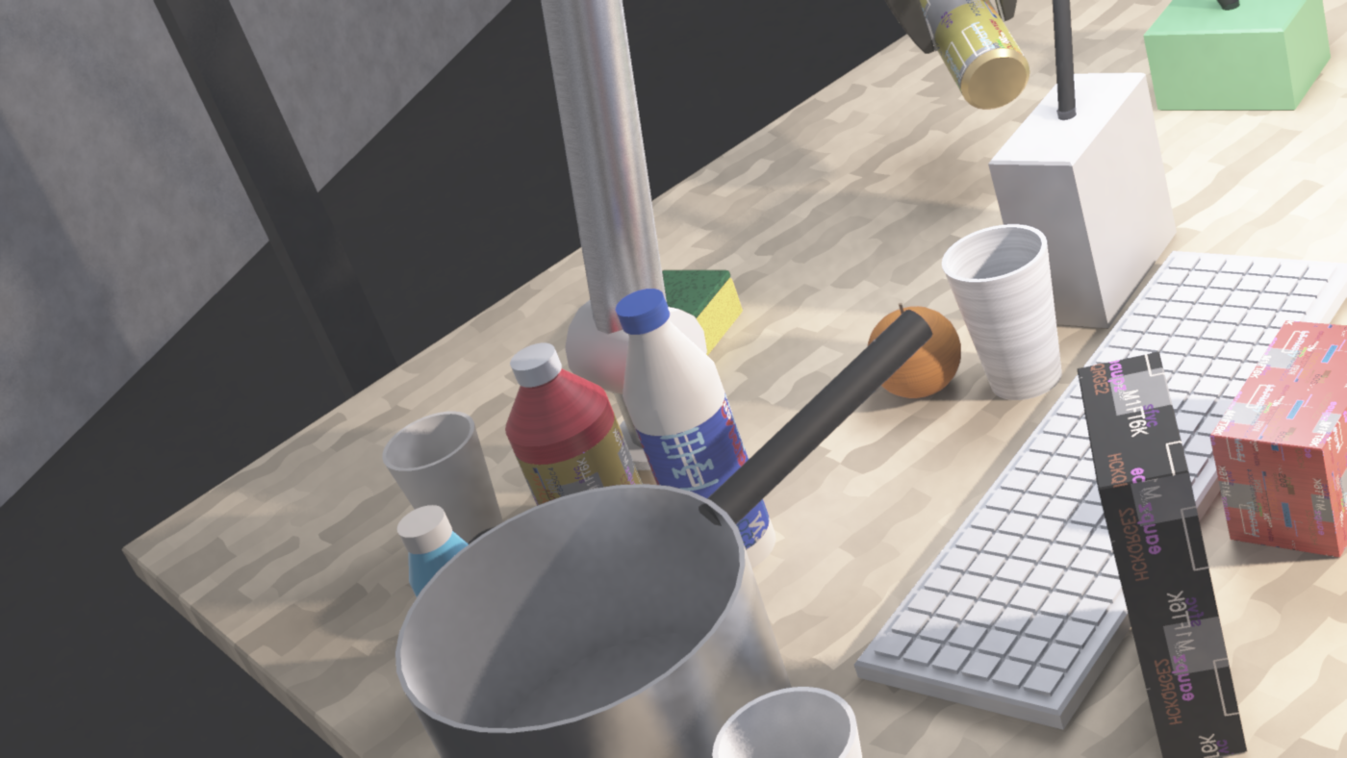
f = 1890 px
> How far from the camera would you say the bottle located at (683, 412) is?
~112 centimetres
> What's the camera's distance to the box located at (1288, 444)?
~101 centimetres
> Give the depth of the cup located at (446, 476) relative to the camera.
~125 centimetres
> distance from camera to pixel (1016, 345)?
~122 centimetres
